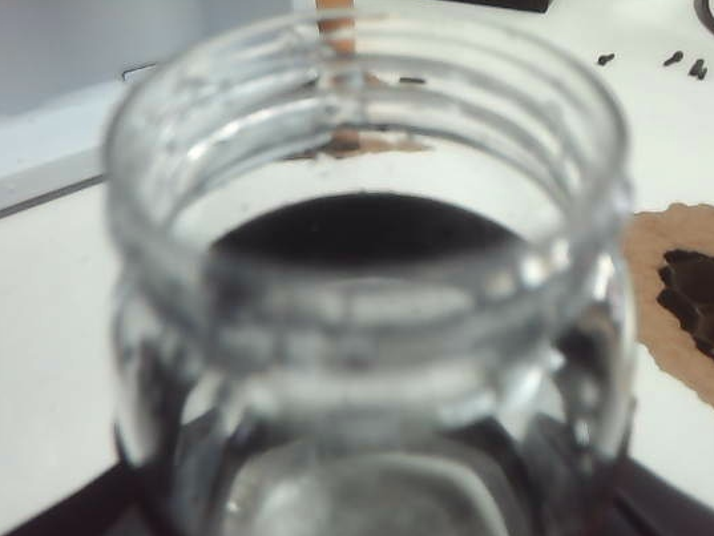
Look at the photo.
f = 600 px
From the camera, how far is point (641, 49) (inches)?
The depth is 14.0 inches.

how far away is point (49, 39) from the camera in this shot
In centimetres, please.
About 24.7 centimetres.

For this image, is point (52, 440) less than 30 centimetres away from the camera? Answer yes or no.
yes

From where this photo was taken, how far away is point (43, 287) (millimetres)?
Depth: 246 millimetres.

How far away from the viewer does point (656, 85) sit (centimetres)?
Roughly 32.6 centimetres.

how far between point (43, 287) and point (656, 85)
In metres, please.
Looks like 0.318 metres.

